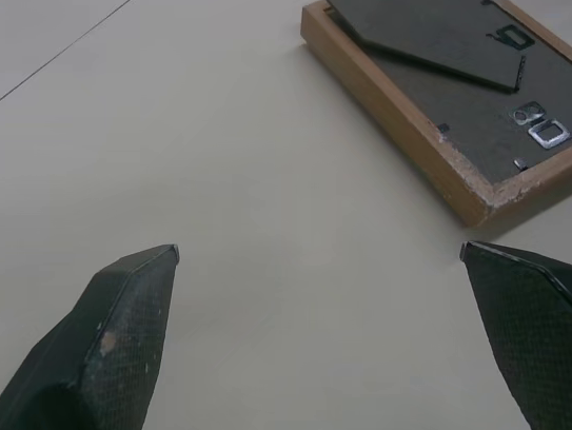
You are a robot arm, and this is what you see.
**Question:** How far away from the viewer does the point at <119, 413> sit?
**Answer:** That's 64 mm.

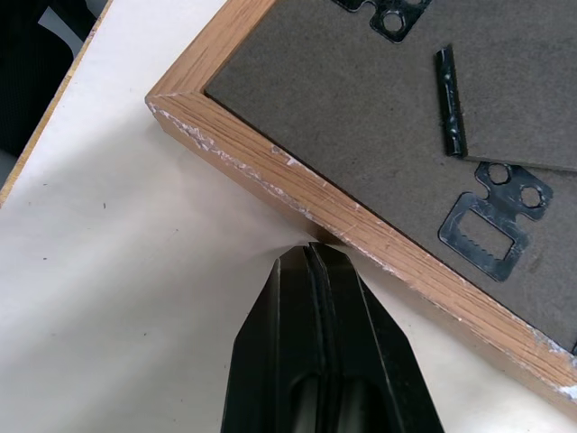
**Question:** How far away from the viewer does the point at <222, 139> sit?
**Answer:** That's 81 mm.

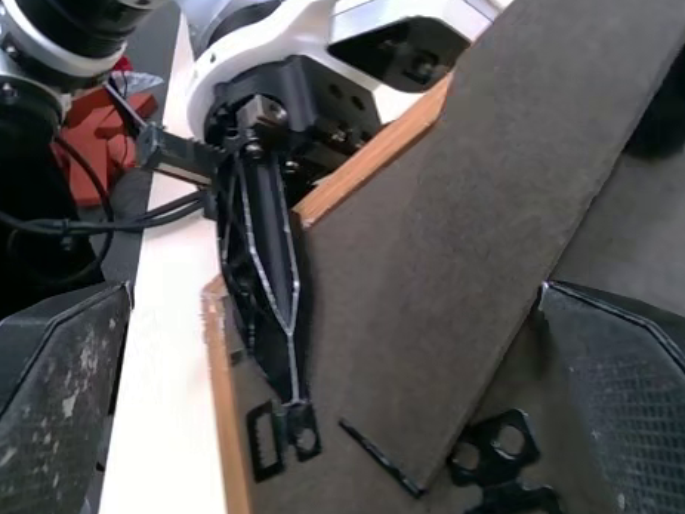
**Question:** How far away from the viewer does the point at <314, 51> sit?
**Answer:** That's 175 mm.

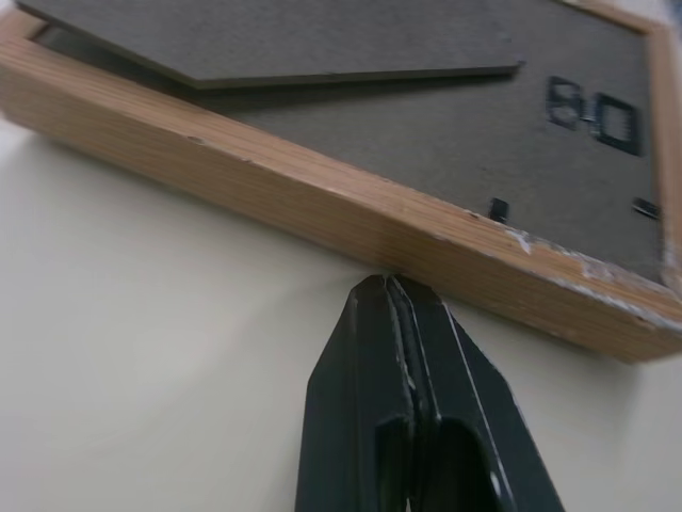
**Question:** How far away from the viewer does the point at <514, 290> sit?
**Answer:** That's 91 mm.

